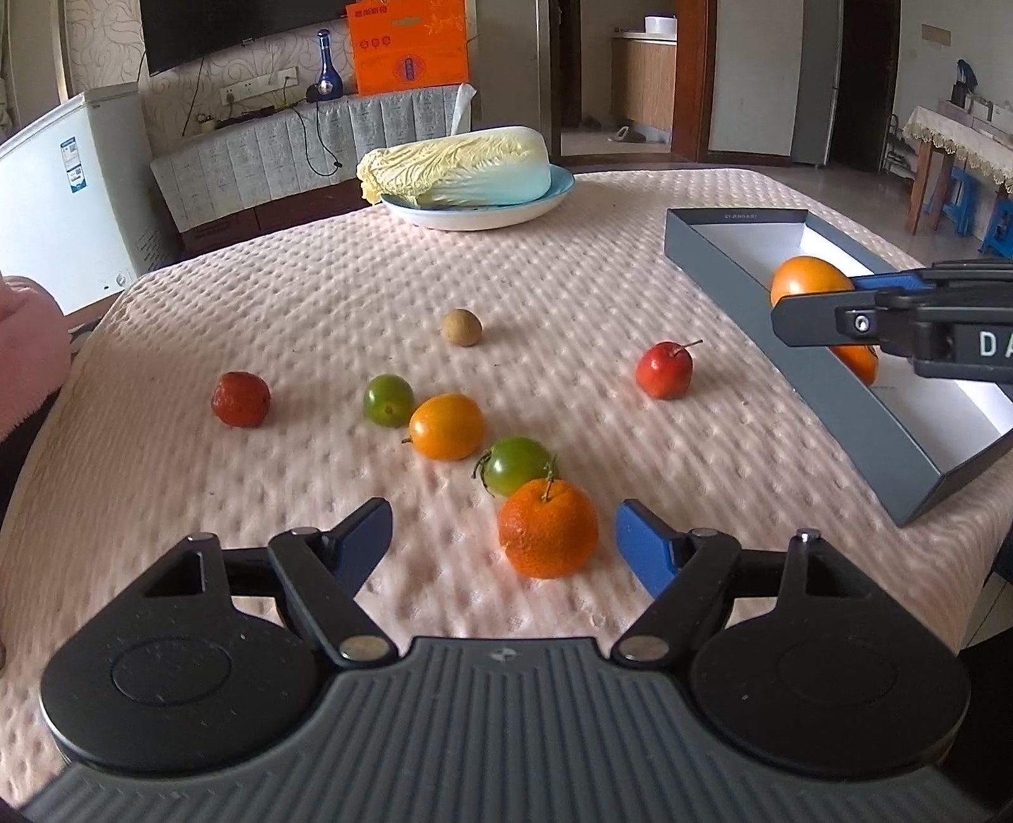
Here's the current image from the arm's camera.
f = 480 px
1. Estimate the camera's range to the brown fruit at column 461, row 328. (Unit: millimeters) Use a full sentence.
Along the camera's viewing axis, the brown fruit at column 461, row 328 is 280 millimeters out.
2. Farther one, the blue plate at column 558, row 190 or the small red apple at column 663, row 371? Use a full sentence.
In this photo, of the blue plate at column 558, row 190 and the small red apple at column 663, row 371, the more distant one is the blue plate.
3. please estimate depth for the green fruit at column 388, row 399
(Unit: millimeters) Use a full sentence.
The green fruit at column 388, row 399 has a depth from the camera of 229 millimeters.
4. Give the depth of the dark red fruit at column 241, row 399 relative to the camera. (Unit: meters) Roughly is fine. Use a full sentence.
The dark red fruit at column 241, row 399 sits 0.23 meters from the camera.
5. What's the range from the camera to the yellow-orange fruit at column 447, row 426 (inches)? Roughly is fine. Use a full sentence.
From the lens, the yellow-orange fruit at column 447, row 426 is about 8 inches away.
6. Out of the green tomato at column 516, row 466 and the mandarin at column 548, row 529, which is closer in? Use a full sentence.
Of the green tomato at column 516, row 466 and the mandarin at column 548, row 529, the camera is closer to the mandarin.
